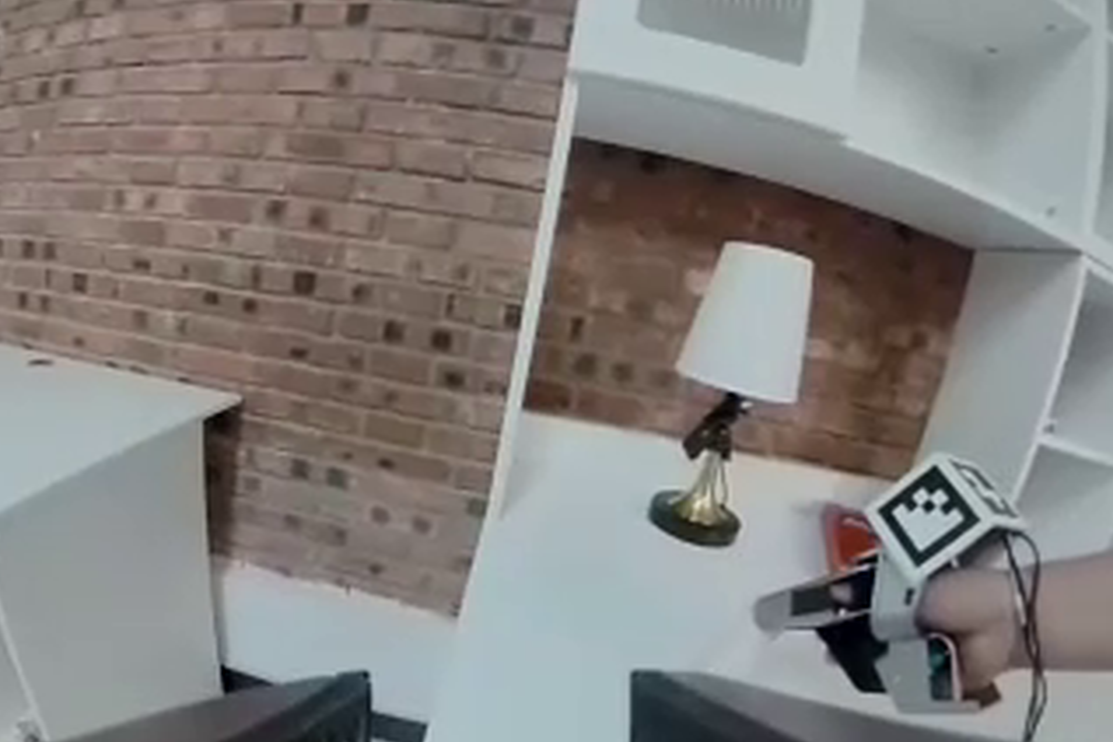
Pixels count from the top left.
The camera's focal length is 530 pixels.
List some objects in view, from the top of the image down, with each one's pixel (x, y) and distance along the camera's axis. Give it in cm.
- white table lamp: [747, 337], 57.8 cm
- red object: [848, 537], 67.9 cm

